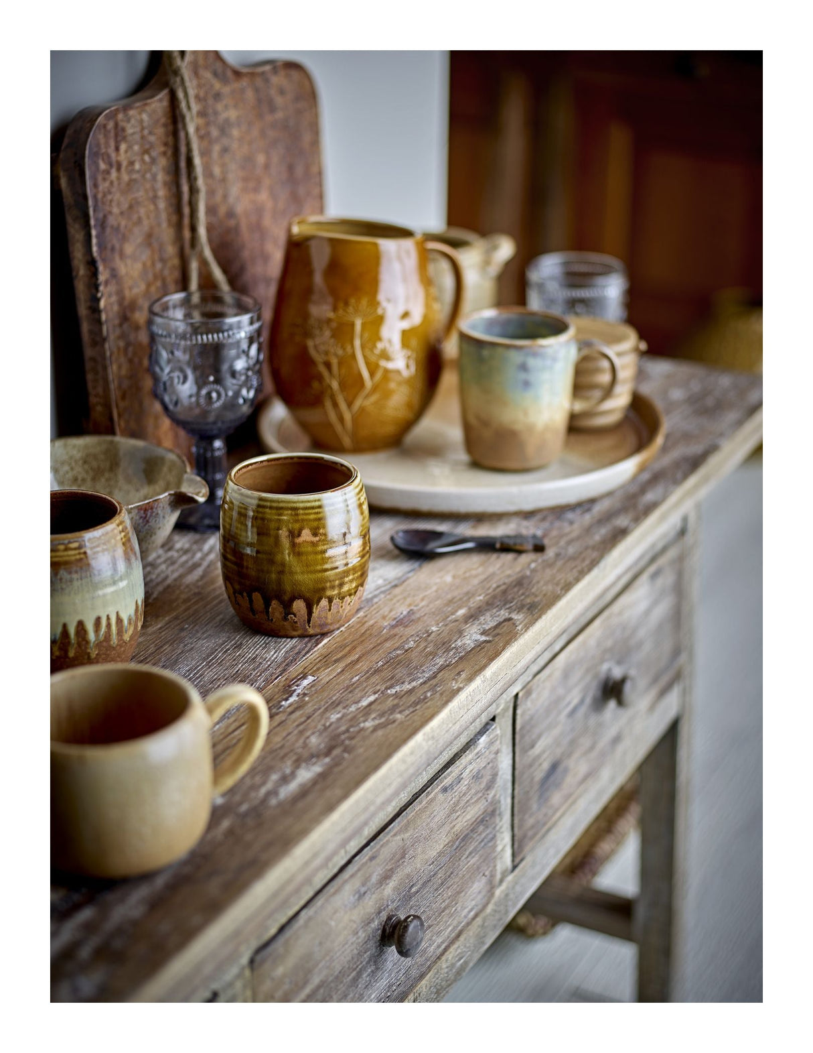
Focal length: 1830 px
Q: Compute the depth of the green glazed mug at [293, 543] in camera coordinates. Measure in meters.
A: Estimated at 1.091 meters.
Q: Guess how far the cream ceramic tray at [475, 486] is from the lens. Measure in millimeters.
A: Its depth is about 1290 millimeters.
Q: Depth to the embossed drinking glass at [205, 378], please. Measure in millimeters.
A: Close to 1231 millimeters.
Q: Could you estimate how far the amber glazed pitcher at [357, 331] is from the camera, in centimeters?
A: The depth is 128.2 centimeters.
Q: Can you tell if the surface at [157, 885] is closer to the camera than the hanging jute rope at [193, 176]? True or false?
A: True
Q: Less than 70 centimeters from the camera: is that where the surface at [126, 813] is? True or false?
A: False
